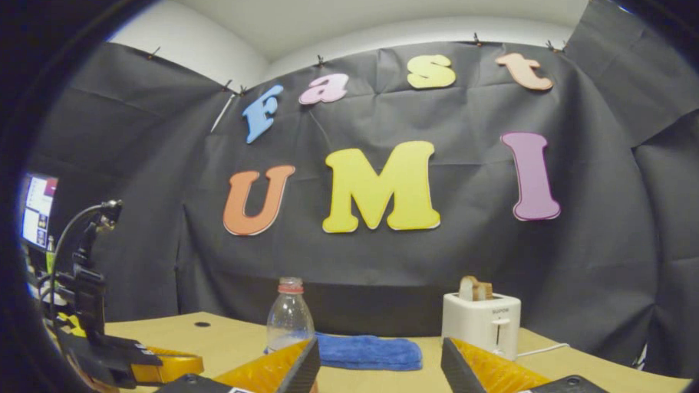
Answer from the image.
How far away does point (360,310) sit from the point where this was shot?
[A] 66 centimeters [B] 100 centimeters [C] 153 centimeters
A
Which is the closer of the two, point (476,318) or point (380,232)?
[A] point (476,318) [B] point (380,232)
A
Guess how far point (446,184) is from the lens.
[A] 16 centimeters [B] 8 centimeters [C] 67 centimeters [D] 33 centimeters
C
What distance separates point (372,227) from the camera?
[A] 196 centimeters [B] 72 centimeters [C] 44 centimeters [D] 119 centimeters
B
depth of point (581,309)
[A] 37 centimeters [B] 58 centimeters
A
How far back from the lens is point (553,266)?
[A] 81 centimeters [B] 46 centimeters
B
